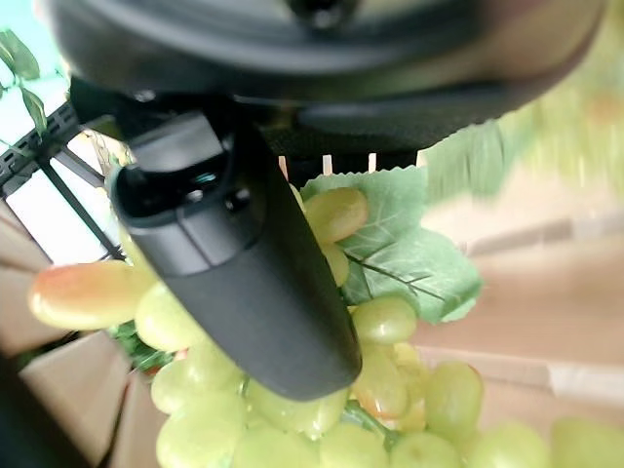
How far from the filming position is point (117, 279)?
8.2 centimetres

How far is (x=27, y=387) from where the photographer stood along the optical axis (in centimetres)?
12.8

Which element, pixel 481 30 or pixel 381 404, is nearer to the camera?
pixel 481 30

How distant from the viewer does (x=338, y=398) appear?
90mm

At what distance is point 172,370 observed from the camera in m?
0.093

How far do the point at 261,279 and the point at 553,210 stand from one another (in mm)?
230

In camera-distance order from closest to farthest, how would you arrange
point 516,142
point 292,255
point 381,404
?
point 292,255
point 381,404
point 516,142

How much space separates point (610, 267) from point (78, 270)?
29.4cm

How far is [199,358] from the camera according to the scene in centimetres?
9.1

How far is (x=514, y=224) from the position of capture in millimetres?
228

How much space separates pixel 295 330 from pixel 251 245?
0.026 m

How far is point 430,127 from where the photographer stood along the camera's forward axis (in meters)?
0.066

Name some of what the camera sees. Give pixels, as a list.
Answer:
- grapes [385,321]

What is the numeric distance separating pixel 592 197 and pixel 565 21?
7.56 inches

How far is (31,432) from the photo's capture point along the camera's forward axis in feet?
0.392

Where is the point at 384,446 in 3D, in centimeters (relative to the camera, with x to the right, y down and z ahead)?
(2.3, 6.3, 9.2)

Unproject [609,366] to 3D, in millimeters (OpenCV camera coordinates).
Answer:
(184, 75, 178)

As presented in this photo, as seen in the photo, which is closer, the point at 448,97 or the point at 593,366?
the point at 448,97
